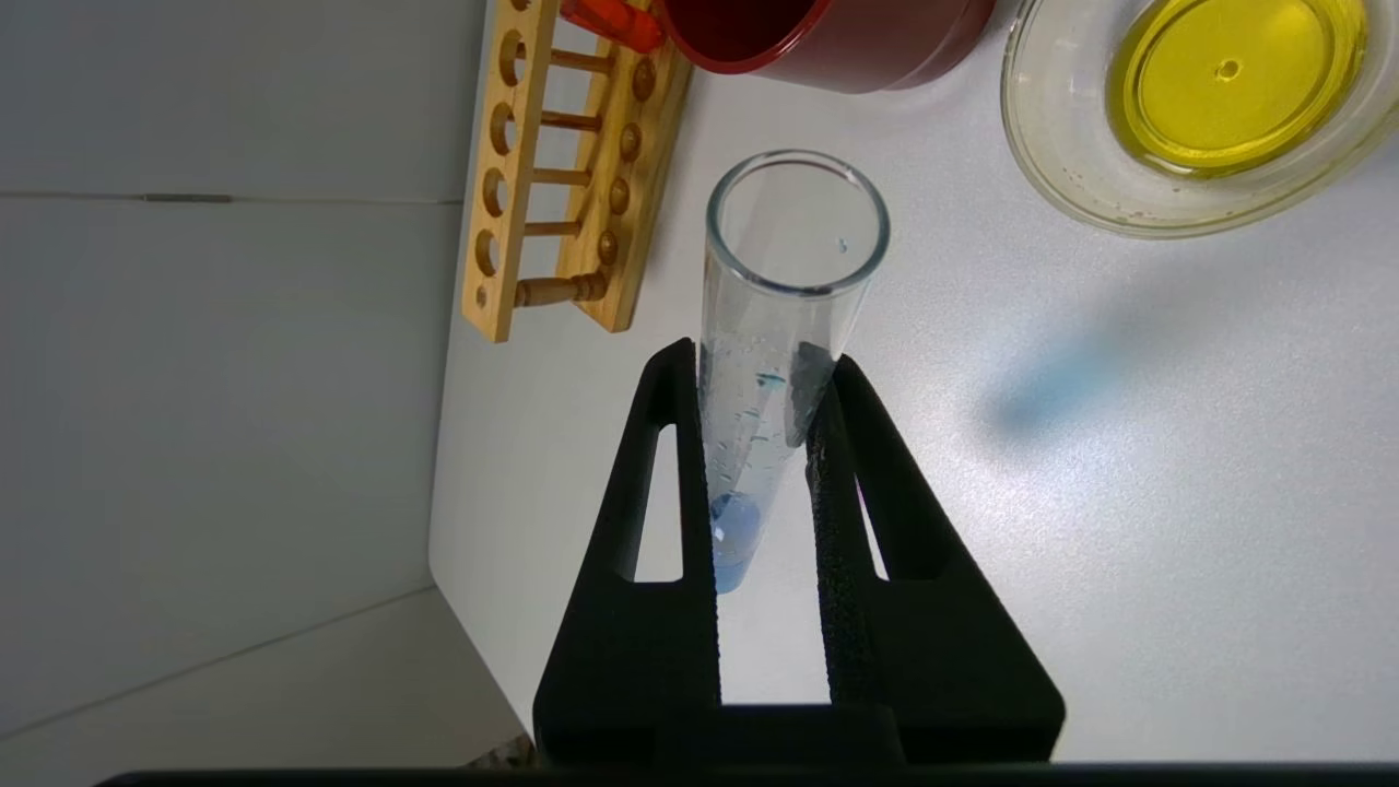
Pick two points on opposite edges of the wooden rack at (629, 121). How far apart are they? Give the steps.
Real size: about 9.5 cm
Edge pixels: (476, 162), (663, 192)
Size in the image = sqrt((663 - 476)^2 + (192 - 162)^2) = 189 px
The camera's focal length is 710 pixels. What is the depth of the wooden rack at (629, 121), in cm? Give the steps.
Distance = focal length * real size / size in the image = 710 * 9.5 / 189 = 35.7 cm
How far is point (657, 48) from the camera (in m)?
0.340
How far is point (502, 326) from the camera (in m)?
0.352
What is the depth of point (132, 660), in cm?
57.2
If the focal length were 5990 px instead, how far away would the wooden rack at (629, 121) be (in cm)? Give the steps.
Distance = focal length * real size / size in the image = 5990 * 9.5 / 189 = 301.1 cm
